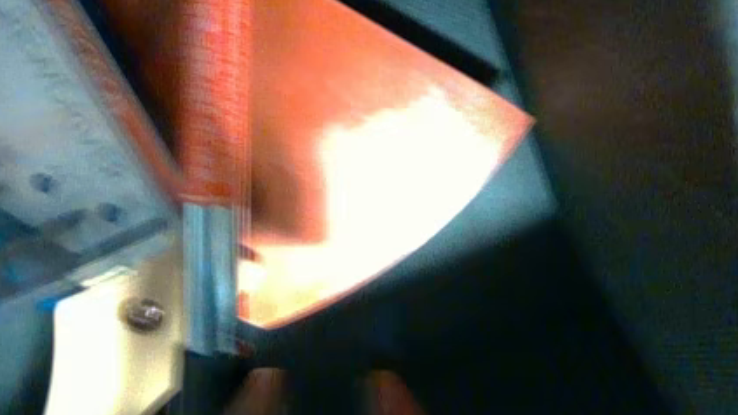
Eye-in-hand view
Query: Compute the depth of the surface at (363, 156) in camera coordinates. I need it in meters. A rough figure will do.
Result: About 0.13m
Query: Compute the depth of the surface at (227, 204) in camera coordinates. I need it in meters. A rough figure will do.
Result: About 0.11m
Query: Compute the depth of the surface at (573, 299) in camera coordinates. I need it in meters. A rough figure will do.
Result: About 0.15m
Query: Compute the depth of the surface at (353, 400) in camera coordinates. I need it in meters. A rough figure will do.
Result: About 0.15m
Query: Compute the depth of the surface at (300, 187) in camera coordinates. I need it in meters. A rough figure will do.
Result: About 0.13m
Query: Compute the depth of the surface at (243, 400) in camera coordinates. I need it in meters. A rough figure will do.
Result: About 0.08m
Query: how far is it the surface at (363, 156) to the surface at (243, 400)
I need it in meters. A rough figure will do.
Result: About 0.07m
